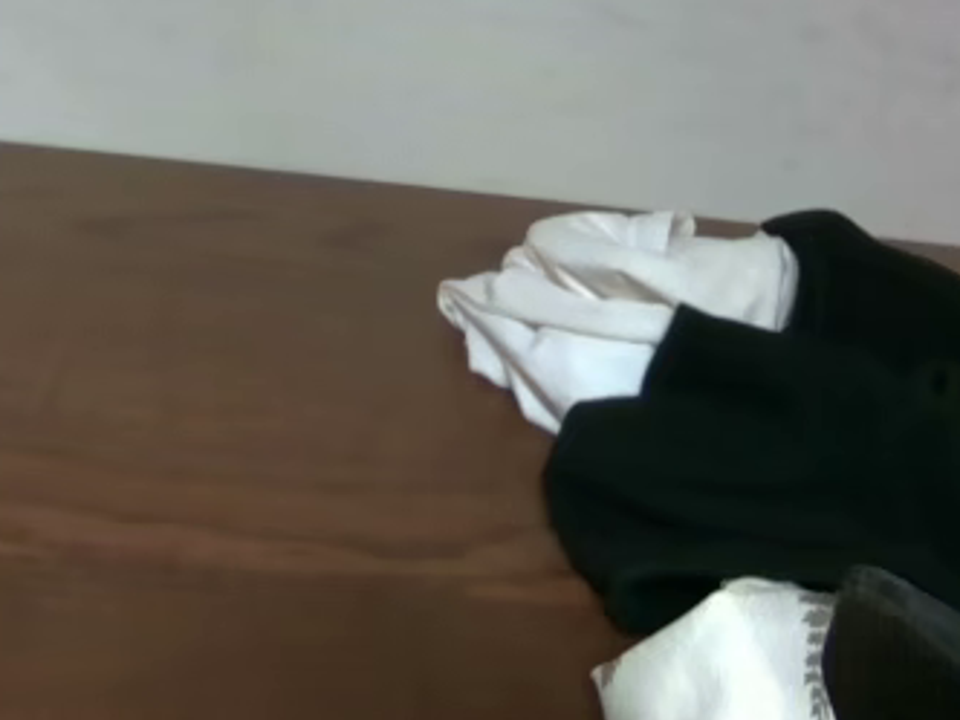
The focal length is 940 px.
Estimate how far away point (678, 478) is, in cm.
32.5
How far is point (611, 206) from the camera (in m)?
0.627
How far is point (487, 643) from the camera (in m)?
0.306
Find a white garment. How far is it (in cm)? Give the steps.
Location: (562, 316)
Edge pixels: (469, 364), (733, 240)
Apparent size = √((733 - 469)² + (364 - 240)²) = 292 px
Actual size ≈ 12.7 cm
Distance from the camera = focal length × actual size / apparent size = 940 × 12.7 / 292 = 40.9 cm
